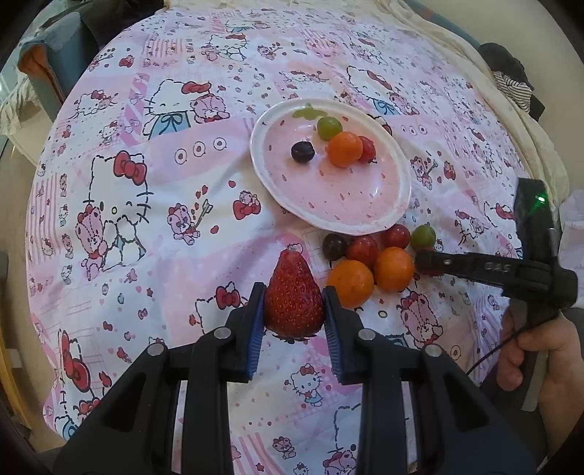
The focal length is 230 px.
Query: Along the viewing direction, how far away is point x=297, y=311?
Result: 9.6 cm
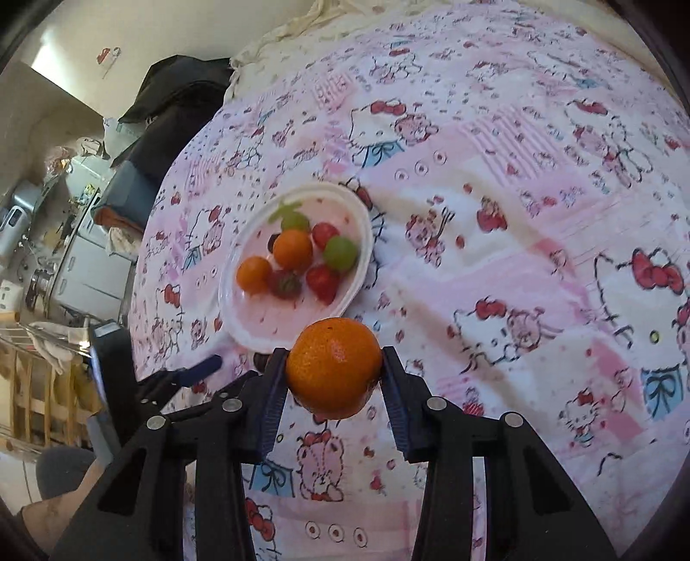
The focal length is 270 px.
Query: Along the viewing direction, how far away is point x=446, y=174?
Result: 21.3 cm
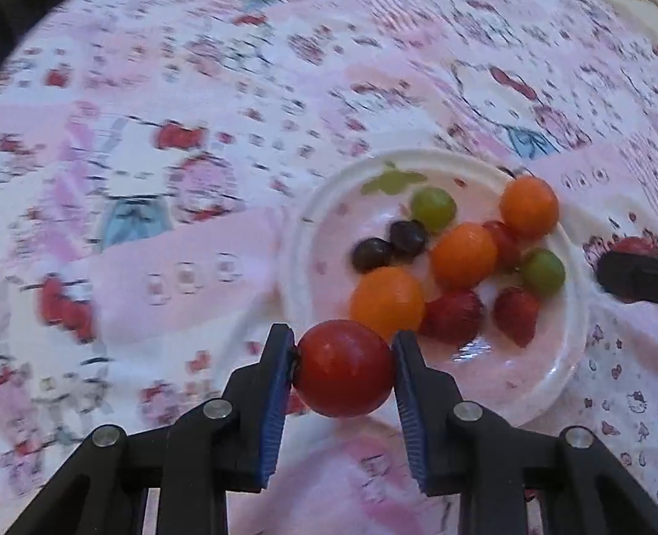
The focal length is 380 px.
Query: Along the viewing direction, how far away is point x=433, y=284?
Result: 22.7 cm
